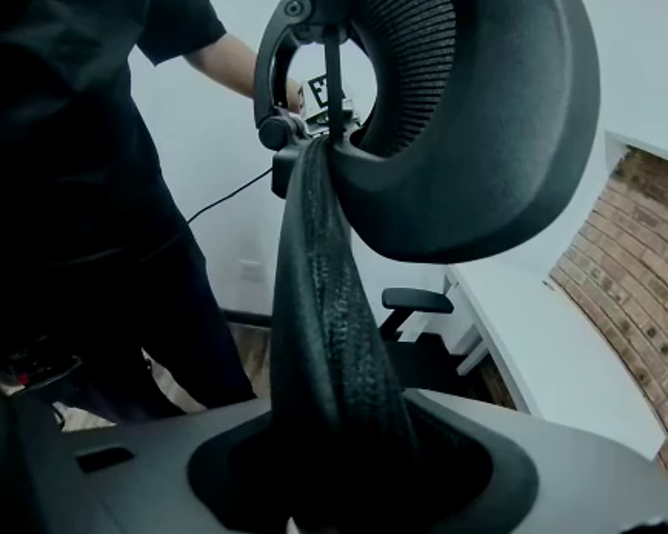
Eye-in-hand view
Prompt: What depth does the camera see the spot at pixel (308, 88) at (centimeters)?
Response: ~34.6 centimeters.

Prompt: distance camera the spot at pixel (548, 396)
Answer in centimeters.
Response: ~31.2 centimeters.

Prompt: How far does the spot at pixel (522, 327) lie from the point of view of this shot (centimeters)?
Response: ~48.1 centimeters.

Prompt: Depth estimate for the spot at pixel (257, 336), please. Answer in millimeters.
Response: ~1160 millimeters.

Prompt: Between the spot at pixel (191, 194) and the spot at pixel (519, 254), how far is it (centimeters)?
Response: ~136.3 centimeters.

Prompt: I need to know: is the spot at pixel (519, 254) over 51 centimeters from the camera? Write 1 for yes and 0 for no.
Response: 1

